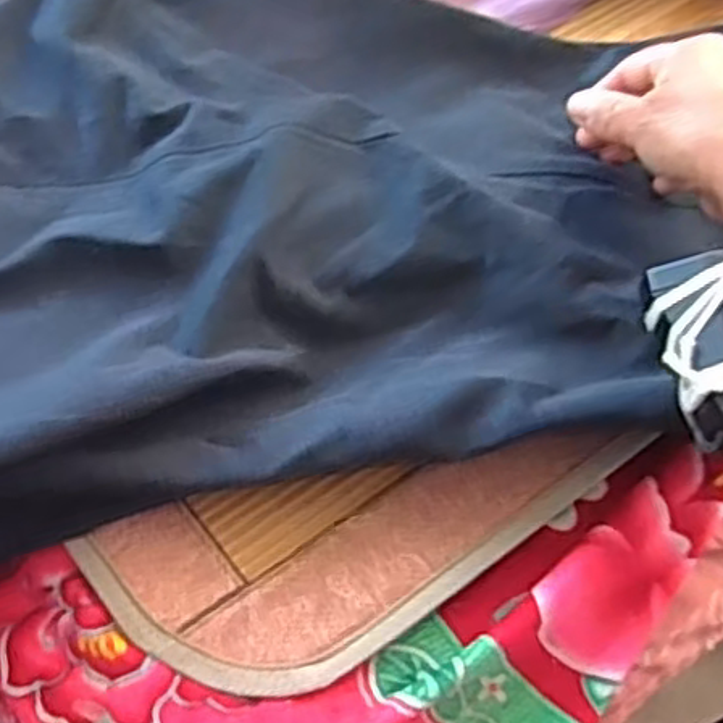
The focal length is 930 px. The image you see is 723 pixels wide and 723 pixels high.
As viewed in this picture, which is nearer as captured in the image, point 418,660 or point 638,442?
point 418,660

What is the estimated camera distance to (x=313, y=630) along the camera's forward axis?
0.395 metres

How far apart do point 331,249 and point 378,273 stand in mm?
25

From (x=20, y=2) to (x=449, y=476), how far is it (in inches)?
12.93

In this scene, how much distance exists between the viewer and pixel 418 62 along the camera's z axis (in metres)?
0.535

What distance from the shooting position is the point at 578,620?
424mm

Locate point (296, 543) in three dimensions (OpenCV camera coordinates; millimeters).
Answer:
(-31, 80, 411)

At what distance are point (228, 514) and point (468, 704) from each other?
12.8 cm

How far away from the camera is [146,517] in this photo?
40.1 centimetres

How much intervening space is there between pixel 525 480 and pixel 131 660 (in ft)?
0.642

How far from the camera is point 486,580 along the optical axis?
1.410 feet

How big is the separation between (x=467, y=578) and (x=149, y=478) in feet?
0.485

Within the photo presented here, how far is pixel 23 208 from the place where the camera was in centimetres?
42.8

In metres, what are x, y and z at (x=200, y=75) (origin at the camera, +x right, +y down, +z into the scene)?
(-0.089, -0.155, 0.496)

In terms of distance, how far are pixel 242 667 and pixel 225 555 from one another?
4.7 centimetres

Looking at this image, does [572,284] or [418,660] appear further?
[572,284]

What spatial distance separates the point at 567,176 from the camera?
0.497 metres

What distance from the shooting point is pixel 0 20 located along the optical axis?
0.462 m

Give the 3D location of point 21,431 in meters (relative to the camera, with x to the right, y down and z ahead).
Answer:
(-0.133, 0.028, 0.347)

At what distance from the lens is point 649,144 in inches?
17.34
